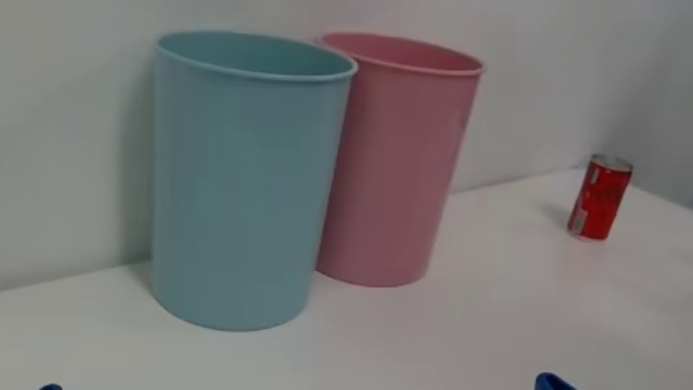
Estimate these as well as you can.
Could you tell me how far apart the pink bin at [398, 161] and the light blue bin at [243, 177] really are? Reply in plain English.
Answer:
As the crow flies, the pink bin at [398, 161] to the light blue bin at [243, 177] is 6.7 in.
How wide should I open the fingers to get around the distant can? Reply in plain English.
Answer:
The distant can has a width of 2.1 in.
The light blue bin at [243, 177] and the pink bin at [398, 161]: which one is nearer to the camera? Reply in plain English.
Answer:
Of the light blue bin at [243, 177] and the pink bin at [398, 161], the camera is closer to the light blue bin.
